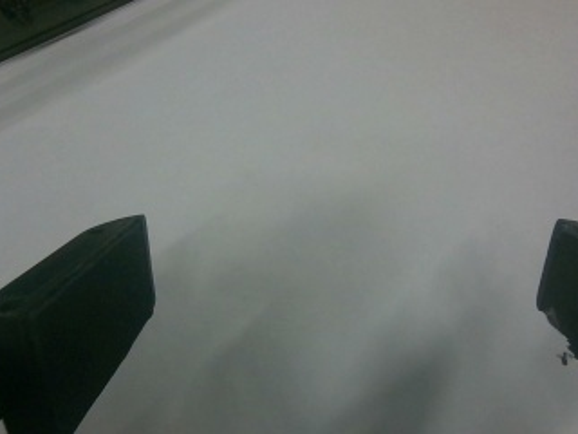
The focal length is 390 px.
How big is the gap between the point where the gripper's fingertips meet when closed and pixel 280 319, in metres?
0.033

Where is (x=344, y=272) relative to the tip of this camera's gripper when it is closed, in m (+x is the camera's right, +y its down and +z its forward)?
(0.003, 0.011, 0.019)

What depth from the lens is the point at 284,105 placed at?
6.74 inches

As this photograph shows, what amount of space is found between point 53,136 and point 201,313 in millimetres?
103

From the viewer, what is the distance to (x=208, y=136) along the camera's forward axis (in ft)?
0.537

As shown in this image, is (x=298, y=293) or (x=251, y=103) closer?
(x=298, y=293)

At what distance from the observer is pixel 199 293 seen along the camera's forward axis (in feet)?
0.428

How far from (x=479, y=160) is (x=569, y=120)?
1.95 inches

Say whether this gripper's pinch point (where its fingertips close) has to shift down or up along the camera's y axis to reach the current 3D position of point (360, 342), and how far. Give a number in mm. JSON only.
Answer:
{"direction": "down", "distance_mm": 31}

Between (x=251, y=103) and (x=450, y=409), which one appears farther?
(x=251, y=103)

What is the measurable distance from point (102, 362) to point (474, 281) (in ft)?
0.366

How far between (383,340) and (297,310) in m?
0.029

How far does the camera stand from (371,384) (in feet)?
0.375

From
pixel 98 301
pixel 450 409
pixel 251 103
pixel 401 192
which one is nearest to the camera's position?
pixel 98 301

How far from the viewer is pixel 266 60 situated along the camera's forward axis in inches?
7.33

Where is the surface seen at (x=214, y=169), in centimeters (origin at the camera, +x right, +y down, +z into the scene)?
(-2.9, -1.9, 15.5)

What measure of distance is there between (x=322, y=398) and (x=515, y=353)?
6.1cm

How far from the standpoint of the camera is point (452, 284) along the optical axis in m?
0.128

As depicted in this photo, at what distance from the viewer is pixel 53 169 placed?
0.158 m

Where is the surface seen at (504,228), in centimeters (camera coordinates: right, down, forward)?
(7.8, 0.4, 13.8)

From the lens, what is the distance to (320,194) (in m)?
0.148

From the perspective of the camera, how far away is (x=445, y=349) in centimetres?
11.8

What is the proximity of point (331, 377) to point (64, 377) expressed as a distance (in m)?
0.075

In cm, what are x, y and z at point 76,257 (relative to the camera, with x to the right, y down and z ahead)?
(-3.7, 0.7, 7.1)

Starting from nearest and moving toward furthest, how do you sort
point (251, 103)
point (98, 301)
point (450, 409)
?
point (98, 301) → point (450, 409) → point (251, 103)

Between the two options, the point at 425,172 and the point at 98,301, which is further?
the point at 425,172

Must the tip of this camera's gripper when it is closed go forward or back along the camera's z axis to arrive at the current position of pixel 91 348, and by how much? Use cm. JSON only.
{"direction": "back", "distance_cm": 4.4}
